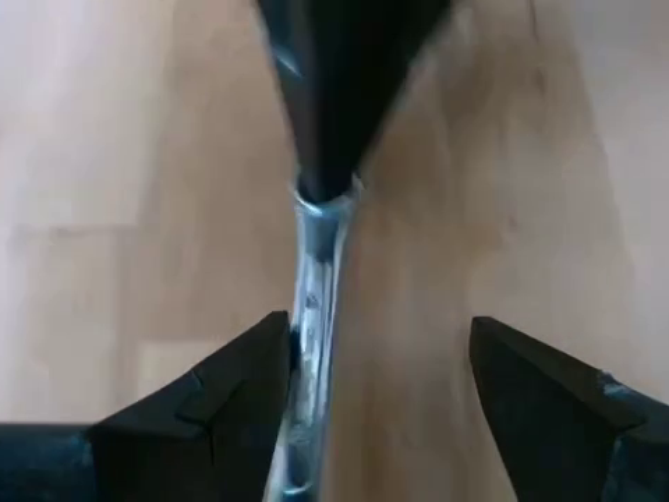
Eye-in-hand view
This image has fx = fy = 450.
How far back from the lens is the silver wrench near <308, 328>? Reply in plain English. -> In camera coordinates, the silver wrench near <308, 328> has a depth of 10.8 centimetres.
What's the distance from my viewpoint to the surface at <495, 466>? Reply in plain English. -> The surface at <495, 466> lies at roughly 9.9 centimetres from the camera.
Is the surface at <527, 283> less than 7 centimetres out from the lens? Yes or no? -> no
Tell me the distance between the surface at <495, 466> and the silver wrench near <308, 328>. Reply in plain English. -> Taking depth into account, the surface at <495, 466> and the silver wrench near <308, 328> are 5.2 centimetres apart.
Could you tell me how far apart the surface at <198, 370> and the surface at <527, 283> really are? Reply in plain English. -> Measured in 3D, the distance from the surface at <198, 370> to the surface at <527, 283> is 7.9 centimetres.
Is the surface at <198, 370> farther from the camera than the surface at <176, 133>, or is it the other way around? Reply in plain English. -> Looking at the surface at <198, 370> and the surface at <176, 133>, the one further back is the surface at <176, 133>.
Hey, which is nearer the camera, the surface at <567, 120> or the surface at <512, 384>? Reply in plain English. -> Weighing the surface at <567, 120> against the surface at <512, 384> for camera distance, the nearer is the surface at <512, 384>.
